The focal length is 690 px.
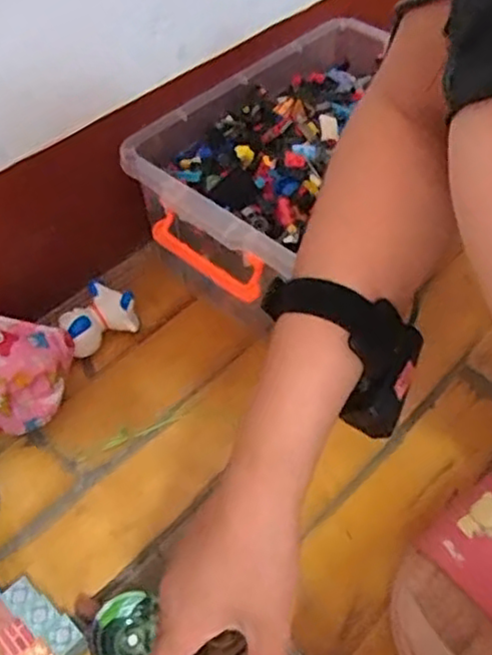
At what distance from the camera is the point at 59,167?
566 mm

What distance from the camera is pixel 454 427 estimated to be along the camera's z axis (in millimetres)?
574

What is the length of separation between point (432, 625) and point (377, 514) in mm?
96

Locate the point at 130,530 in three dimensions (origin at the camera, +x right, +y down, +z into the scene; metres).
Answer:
(-0.087, 0.152, 0.529)

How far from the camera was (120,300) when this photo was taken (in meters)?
0.614

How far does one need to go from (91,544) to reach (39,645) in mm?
80

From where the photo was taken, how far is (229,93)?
2.095 ft

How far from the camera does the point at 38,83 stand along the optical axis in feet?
1.674

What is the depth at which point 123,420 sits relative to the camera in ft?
1.941

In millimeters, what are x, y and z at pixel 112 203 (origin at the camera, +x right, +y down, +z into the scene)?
(-126, -119, 650)

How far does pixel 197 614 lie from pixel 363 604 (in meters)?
0.177

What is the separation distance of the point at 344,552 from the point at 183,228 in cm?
28.9

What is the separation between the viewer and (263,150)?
617mm

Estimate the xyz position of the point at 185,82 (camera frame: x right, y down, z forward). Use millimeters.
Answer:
(-55, -225, 623)

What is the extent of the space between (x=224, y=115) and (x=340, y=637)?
0.453m

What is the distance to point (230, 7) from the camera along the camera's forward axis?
60.3cm

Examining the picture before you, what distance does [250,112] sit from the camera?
64.5 centimetres

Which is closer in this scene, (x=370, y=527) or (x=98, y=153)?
(x=370, y=527)

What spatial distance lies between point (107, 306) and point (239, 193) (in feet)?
0.517
